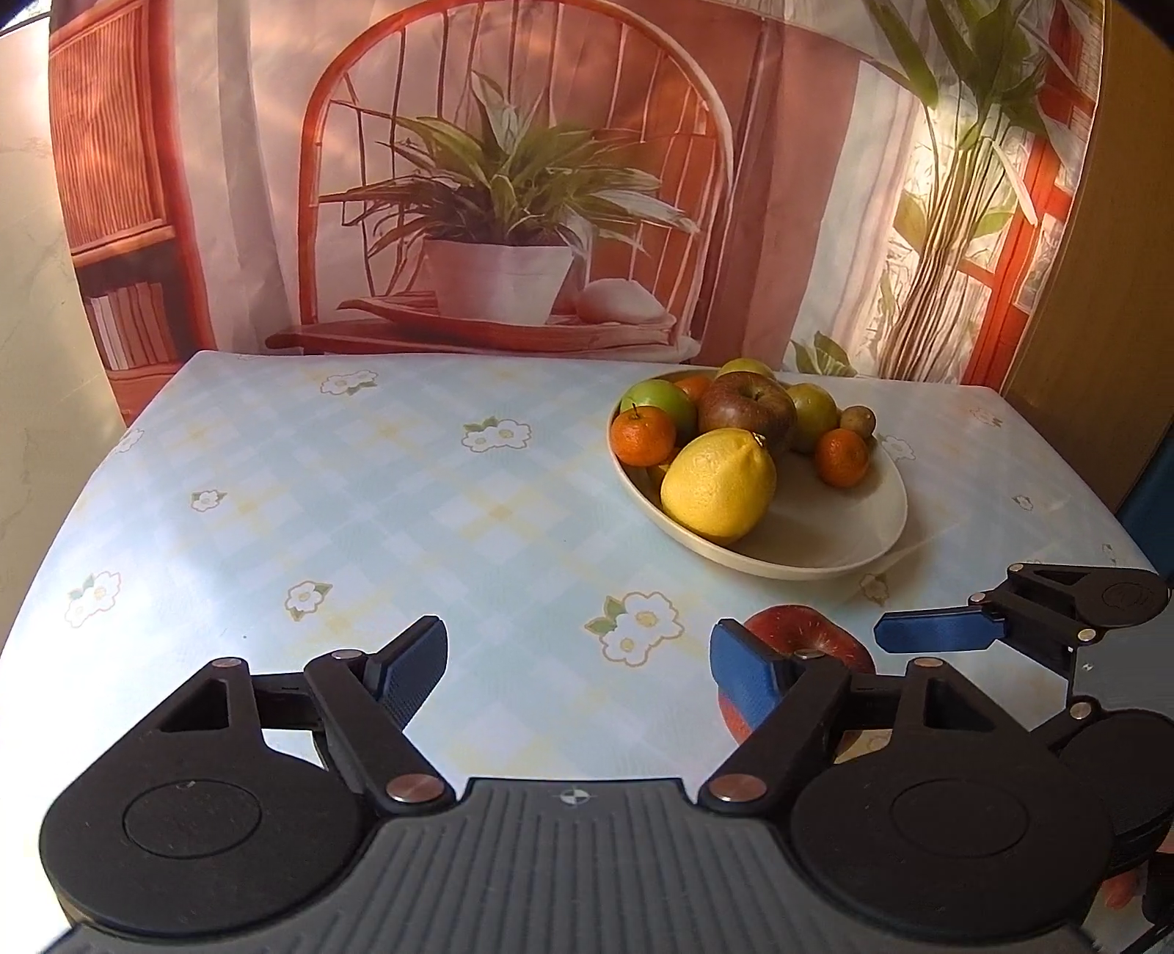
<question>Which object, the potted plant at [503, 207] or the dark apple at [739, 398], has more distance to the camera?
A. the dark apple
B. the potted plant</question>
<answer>B</answer>
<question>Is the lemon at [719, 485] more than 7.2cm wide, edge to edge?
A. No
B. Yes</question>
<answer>A</answer>
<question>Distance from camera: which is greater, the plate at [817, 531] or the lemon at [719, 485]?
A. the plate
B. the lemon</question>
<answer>A</answer>
